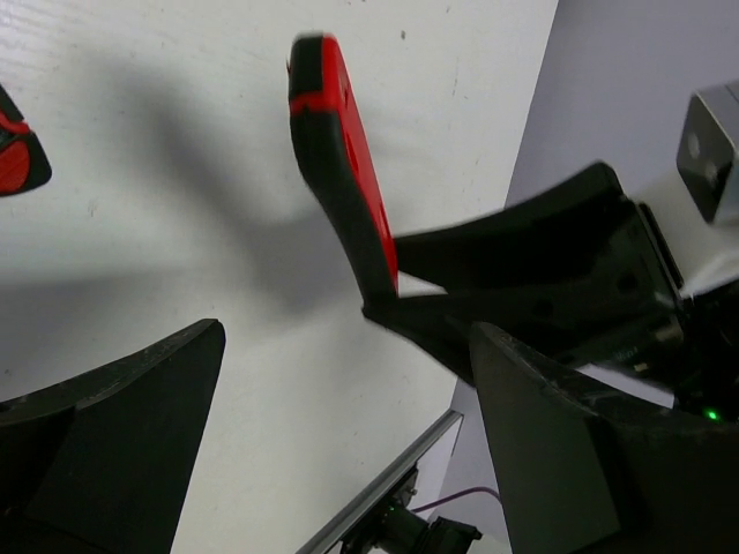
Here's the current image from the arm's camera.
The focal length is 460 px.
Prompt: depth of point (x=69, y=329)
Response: approx. 19.4 cm

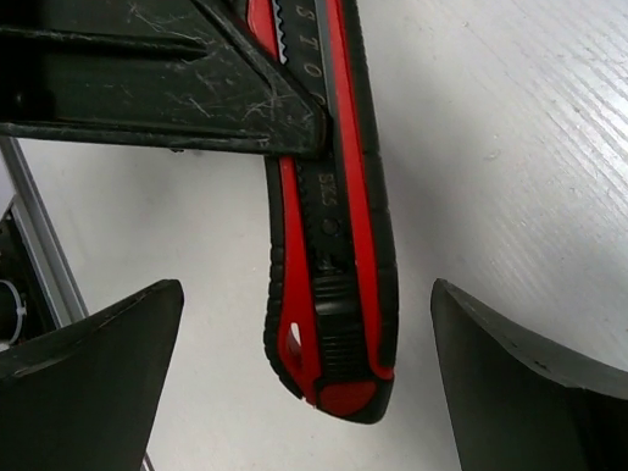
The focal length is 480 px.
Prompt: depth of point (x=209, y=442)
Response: approx. 34.6 cm

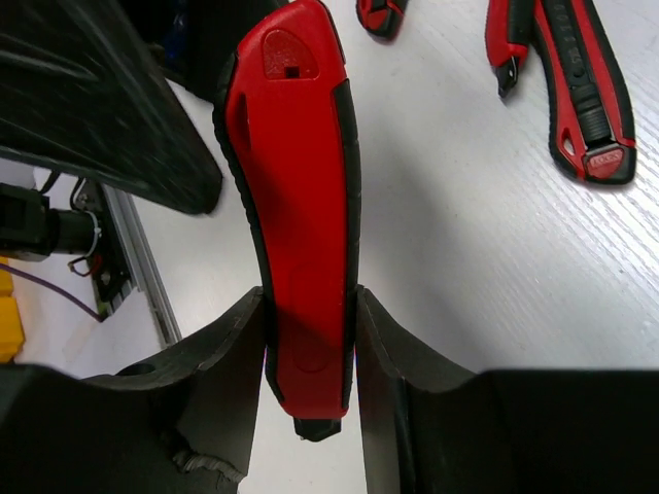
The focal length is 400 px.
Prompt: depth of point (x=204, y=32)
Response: approx. 39.7 cm

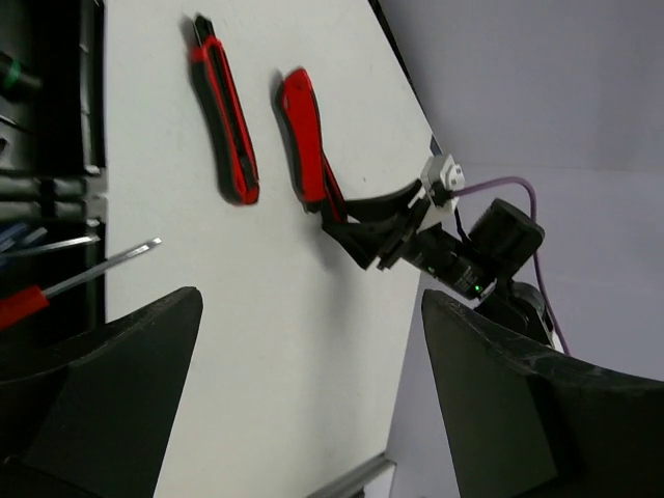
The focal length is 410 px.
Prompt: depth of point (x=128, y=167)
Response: approx. 28.9 cm

